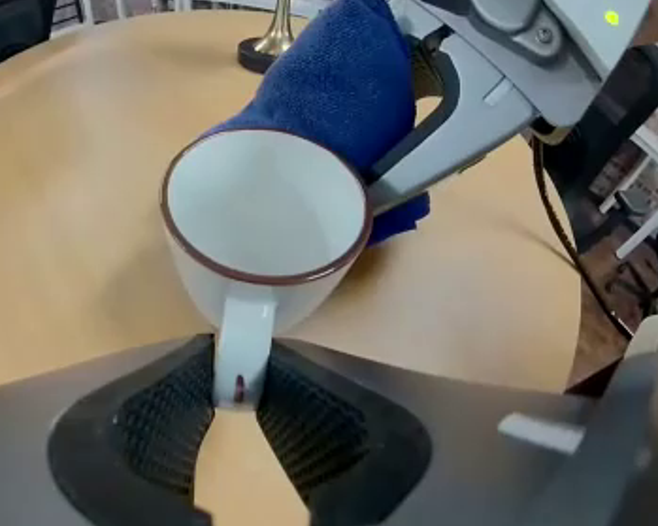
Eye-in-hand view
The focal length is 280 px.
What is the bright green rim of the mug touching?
The mug's rim is not bright green; it is reddish-brown.
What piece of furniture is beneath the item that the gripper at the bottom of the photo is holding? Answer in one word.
Table
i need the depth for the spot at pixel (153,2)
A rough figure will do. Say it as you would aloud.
One hundred sixty-two centimetres.
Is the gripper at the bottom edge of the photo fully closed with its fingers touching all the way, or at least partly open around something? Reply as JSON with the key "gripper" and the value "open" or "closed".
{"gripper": "open"}
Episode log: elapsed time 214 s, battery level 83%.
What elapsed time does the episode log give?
The log gives an elapsed time of 214 s.
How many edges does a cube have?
A cube has 12 edges.
